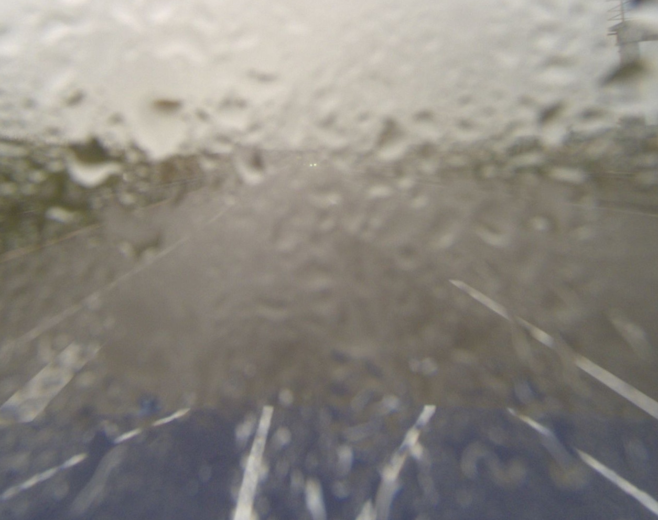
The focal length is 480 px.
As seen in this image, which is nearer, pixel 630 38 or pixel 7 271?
pixel 7 271

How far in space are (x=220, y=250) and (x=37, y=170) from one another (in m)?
15.8

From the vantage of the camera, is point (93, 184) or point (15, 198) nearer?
point (15, 198)

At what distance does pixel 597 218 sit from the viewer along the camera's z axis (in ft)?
18.2

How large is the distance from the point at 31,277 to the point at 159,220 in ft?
23.1

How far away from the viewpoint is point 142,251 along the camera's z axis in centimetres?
914

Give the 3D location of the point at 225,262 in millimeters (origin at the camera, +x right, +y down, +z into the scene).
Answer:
(-1758, 25, 7895)

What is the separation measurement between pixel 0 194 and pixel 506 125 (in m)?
16.9

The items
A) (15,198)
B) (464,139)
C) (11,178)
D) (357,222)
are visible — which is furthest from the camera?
(11,178)

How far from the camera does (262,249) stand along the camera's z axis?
28.6 feet

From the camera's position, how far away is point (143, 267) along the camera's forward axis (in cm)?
763

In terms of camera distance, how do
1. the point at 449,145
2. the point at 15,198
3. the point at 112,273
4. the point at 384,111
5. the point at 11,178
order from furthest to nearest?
the point at 11,178 → the point at 15,198 → the point at 112,273 → the point at 384,111 → the point at 449,145

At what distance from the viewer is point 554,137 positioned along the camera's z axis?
3122mm

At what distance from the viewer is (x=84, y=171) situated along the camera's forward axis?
20.5 m

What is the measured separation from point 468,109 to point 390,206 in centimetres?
1329

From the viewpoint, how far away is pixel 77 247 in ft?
31.1

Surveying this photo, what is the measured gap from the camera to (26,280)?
6.81 metres

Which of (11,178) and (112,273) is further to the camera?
(11,178)

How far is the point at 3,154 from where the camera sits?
1845 cm

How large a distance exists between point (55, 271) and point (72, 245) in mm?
2767

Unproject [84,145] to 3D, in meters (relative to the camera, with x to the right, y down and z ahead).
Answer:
(-16.15, -7.37, 28.75)

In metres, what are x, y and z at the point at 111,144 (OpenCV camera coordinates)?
(-16.70, -8.64, 33.79)

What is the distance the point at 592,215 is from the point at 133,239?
8.78m
